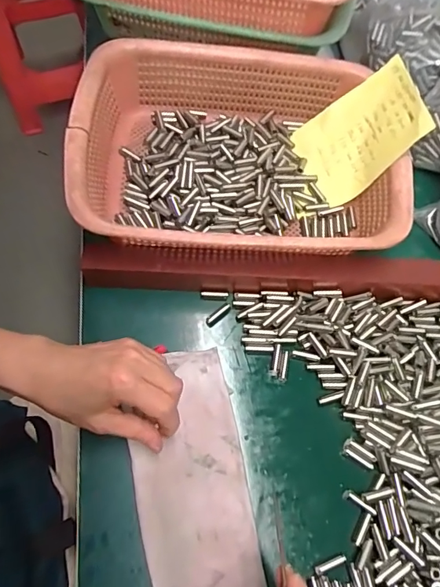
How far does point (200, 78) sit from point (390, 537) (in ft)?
1.464

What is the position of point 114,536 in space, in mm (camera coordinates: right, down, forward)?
(-76, 177, 326)

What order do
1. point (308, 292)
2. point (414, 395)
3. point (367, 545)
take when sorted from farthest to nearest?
point (308, 292) > point (414, 395) > point (367, 545)

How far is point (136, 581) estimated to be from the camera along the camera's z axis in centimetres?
31.9

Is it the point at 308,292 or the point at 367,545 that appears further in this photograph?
the point at 308,292

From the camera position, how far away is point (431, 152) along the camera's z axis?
1.551 ft

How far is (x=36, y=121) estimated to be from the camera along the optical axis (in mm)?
1345

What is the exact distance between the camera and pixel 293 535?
1.113 ft

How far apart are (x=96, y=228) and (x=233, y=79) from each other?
233 millimetres

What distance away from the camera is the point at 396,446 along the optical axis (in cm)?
35.9

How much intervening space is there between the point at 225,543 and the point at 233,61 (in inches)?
16.95

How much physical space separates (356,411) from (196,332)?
0.153m

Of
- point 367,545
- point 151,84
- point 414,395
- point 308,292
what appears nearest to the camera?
point 367,545

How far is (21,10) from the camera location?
140.2 centimetres

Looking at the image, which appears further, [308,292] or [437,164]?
[437,164]

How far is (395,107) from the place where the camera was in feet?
1.377

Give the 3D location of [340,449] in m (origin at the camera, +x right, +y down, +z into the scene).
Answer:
(0.099, 0.129, 0.370)

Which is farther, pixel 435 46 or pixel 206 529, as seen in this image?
pixel 435 46

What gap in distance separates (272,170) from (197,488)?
30.4cm

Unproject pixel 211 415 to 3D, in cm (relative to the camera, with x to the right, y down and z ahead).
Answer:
(-0.7, 10.1, 37.0)

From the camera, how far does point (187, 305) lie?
413mm

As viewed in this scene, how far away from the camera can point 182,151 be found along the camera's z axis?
45.2 cm

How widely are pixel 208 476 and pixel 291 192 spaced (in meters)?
0.279
